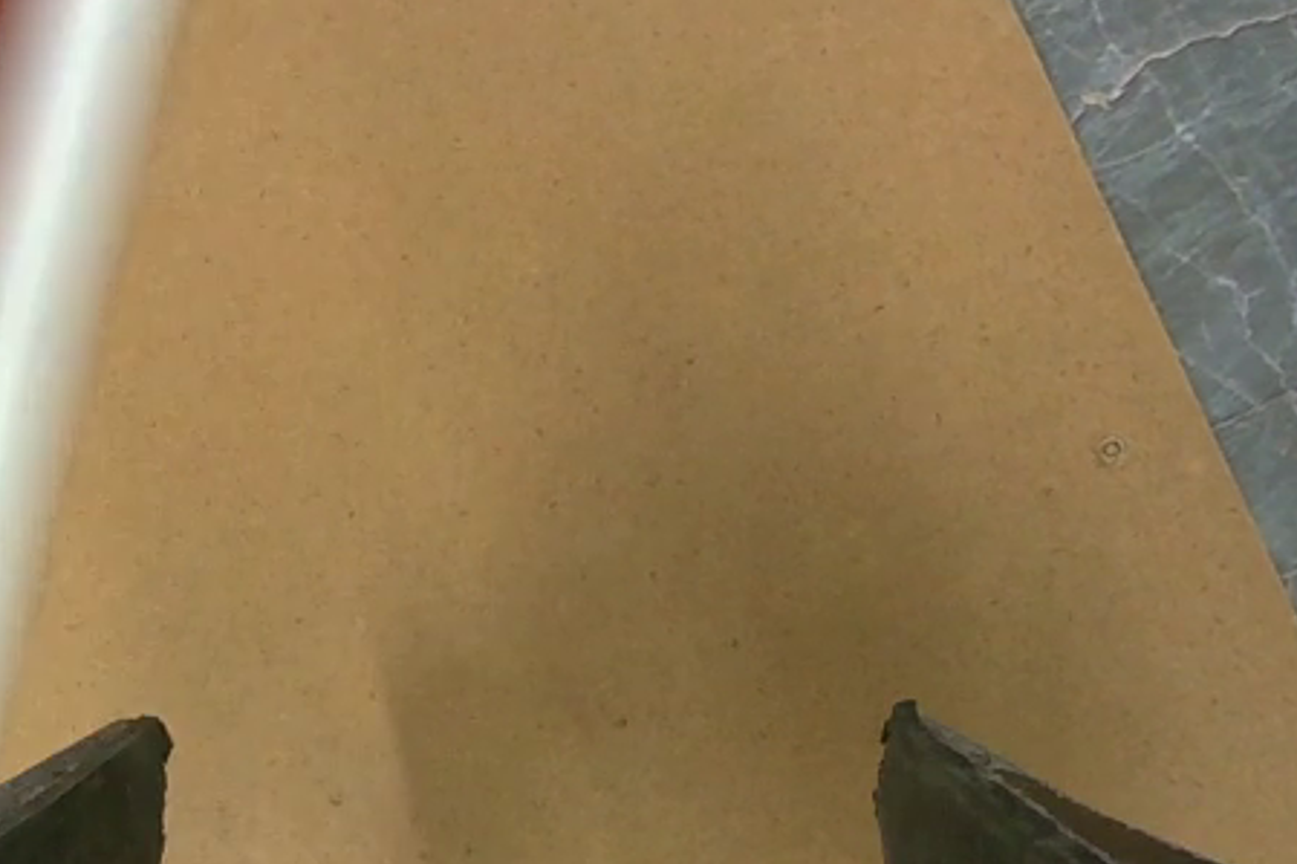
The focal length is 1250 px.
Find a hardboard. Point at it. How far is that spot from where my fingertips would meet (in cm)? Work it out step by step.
Where the fingertips would meet: pixel (517, 744), depth ≈ 15.0 cm
Hardboard: pixel (642, 437), depth ≈ 19.4 cm
Forward = object depth − fingertip depth = 19.4 − 15.0 = 4.4 cm
Right of the fingertips ≈ 1.9 cm
Down from the fingertips ≈ -4.2 cm
Distance = √(forward² + right² + down²) = √(4.4² + 1.9² + (-4.2)²) = 6.4 cm
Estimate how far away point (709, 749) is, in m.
0.186
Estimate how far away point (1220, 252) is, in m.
0.179
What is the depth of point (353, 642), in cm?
20.0
